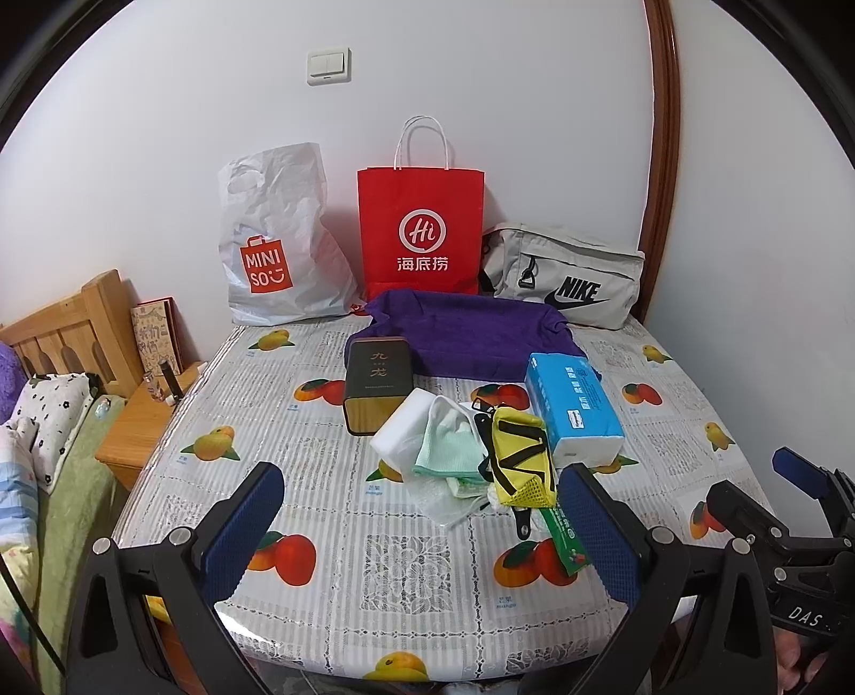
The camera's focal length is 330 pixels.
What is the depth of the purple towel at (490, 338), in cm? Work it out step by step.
Actual size ≈ 34.8 cm
Opposite edges: (366, 327), (578, 347)
Size in pixels = √((578 − 366)² + (347 − 327)²) = 213 px
Distance = focal length × actual size ÷ size in pixels = 330 × 34.8 ÷ 213 = 53.9 cm
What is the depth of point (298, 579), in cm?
24.0
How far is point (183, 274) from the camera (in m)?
0.66
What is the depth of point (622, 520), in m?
0.07
